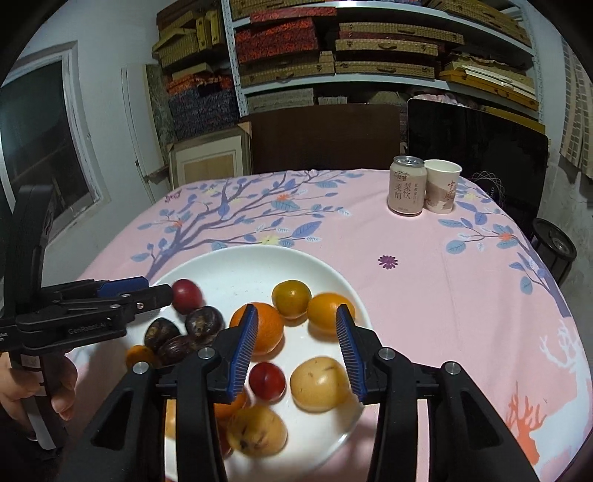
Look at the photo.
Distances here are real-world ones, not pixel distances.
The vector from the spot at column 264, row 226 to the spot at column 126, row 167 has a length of 132.4 cm.
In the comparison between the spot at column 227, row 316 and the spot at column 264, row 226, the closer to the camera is the spot at column 227, row 316.
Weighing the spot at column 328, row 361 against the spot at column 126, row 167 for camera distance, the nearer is the spot at column 328, row 361.
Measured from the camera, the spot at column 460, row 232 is 29.3 cm away.
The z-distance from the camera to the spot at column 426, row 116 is 83.0 cm.
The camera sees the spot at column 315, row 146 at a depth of 114.2 cm.
